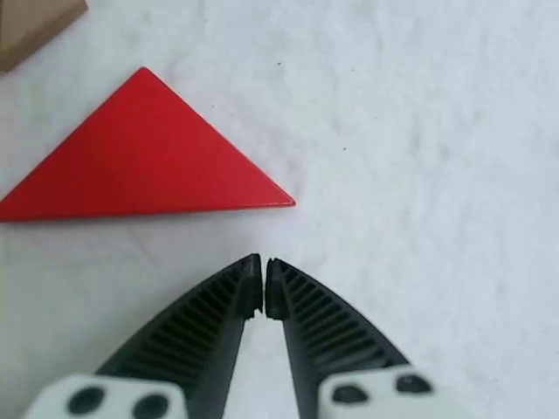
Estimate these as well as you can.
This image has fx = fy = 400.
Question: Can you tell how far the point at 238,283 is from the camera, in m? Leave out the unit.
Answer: 0.110

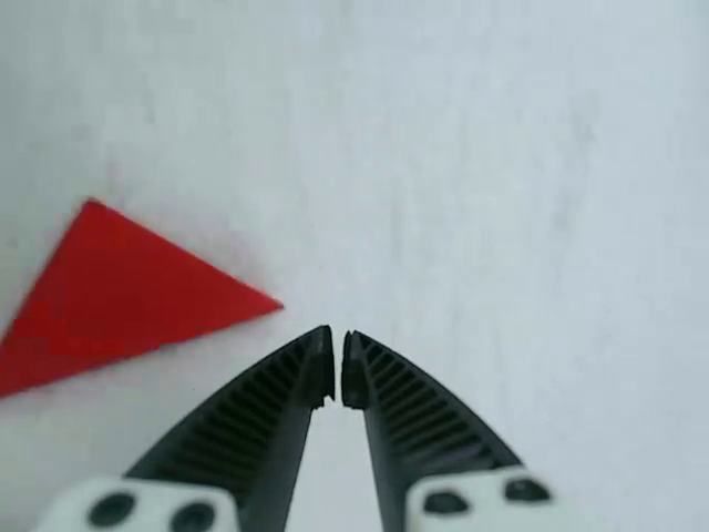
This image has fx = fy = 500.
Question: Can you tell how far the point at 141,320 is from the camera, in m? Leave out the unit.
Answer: 0.165

